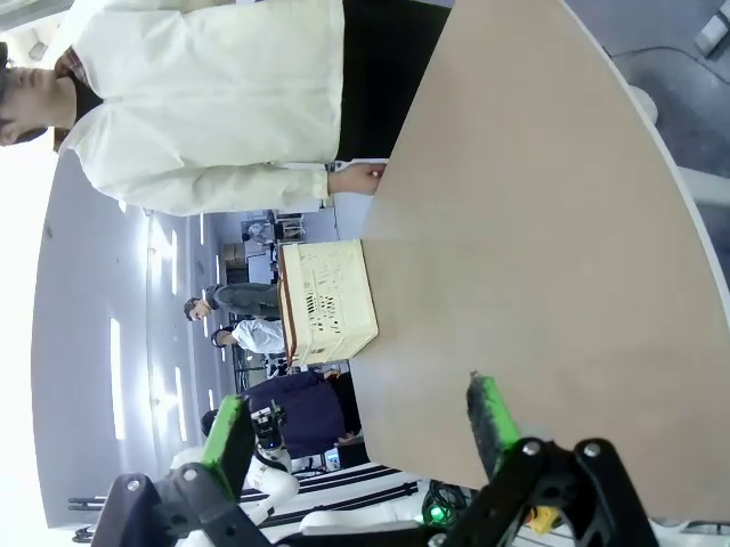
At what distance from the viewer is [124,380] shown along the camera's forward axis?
302.5cm

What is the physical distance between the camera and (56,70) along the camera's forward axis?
25.26 inches

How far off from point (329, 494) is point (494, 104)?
5.534ft

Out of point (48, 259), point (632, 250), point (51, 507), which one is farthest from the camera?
point (48, 259)

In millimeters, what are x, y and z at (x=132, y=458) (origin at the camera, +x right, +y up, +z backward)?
(-1926, -1472, -2807)

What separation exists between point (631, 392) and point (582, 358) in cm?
6.4

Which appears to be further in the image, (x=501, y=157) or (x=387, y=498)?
(x=387, y=498)

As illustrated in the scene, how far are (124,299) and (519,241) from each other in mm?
3772

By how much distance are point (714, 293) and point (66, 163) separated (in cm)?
327.6

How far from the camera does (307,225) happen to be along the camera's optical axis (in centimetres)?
627.9

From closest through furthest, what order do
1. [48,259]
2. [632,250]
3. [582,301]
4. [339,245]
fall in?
1. [632,250]
2. [582,301]
3. [339,245]
4. [48,259]

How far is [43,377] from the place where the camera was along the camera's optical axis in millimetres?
1792

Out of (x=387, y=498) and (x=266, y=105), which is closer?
(x=266, y=105)

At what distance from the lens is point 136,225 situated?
12.546ft

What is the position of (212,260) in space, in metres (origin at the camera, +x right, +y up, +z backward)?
(-2.045, 0.281, -5.259)

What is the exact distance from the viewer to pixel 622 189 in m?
0.27

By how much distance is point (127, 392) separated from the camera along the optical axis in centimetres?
301.9

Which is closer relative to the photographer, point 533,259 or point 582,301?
point 582,301

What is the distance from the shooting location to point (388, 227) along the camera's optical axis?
2.677 feet

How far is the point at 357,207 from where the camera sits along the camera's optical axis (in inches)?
178.69

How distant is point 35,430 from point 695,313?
2522mm

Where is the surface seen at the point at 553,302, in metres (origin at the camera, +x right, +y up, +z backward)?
(0.183, -0.021, -0.369)

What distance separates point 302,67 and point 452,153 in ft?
1.28
